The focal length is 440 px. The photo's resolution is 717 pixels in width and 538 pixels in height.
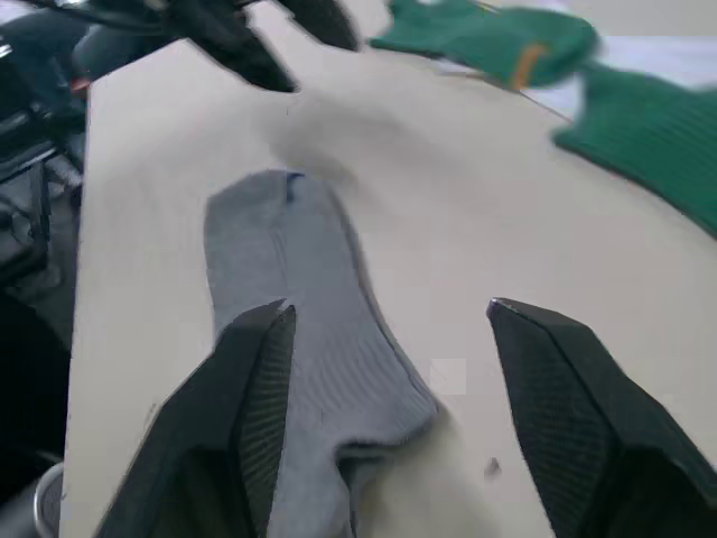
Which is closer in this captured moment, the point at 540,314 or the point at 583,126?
the point at 540,314

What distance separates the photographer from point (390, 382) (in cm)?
16.8

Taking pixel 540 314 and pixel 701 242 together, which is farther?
pixel 701 242

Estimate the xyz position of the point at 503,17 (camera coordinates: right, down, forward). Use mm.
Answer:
(105, -181, 314)

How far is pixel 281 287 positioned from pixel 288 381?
0.435 feet

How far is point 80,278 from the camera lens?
289 millimetres

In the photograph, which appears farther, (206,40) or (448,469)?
(206,40)

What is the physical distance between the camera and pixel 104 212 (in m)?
0.336

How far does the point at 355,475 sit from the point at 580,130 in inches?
7.79

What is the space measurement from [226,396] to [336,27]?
0.231 m

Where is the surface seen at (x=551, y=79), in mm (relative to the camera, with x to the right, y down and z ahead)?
(120, -117, 270)

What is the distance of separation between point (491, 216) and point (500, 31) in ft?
0.528

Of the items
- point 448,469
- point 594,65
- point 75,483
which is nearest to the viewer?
point 448,469

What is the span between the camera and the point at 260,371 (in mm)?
70

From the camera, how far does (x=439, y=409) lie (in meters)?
0.160

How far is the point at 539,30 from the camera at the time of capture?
0.289 metres

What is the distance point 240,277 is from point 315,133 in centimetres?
13.3

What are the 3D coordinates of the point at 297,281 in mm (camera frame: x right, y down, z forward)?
(-31, 8, 221)

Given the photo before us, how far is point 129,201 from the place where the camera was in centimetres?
33.6

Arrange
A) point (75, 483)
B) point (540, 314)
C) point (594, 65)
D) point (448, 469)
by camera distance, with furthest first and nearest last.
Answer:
point (594, 65), point (75, 483), point (448, 469), point (540, 314)

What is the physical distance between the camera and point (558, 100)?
0.254 m

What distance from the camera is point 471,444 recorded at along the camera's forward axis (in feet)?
0.491
